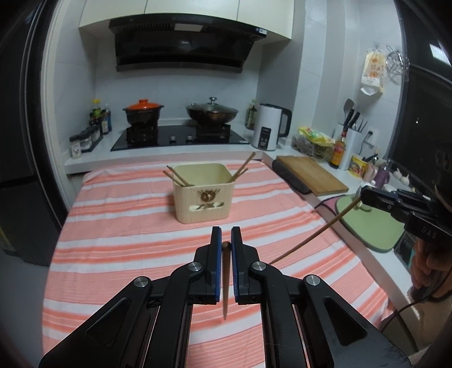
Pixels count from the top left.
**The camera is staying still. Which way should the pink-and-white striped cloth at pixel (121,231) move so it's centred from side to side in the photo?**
right

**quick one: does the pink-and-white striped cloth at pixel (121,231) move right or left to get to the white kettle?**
right

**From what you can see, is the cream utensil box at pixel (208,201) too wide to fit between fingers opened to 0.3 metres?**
nope

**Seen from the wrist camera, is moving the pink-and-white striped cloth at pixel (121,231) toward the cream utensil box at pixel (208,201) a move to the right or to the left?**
right

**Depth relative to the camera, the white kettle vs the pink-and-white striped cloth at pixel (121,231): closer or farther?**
farther

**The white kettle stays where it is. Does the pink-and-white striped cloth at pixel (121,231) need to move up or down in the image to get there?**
up

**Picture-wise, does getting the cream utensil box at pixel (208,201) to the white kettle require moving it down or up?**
up

